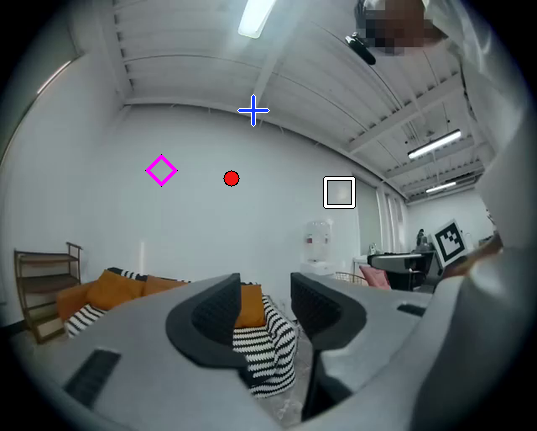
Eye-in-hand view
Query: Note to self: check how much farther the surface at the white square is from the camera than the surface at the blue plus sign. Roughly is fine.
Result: Around 58 cm
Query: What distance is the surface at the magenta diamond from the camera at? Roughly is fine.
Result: Around 112 cm
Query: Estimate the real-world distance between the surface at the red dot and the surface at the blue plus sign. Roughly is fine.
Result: Around 99 cm
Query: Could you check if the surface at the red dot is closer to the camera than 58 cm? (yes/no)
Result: No
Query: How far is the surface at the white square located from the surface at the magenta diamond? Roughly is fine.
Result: Around 256 cm
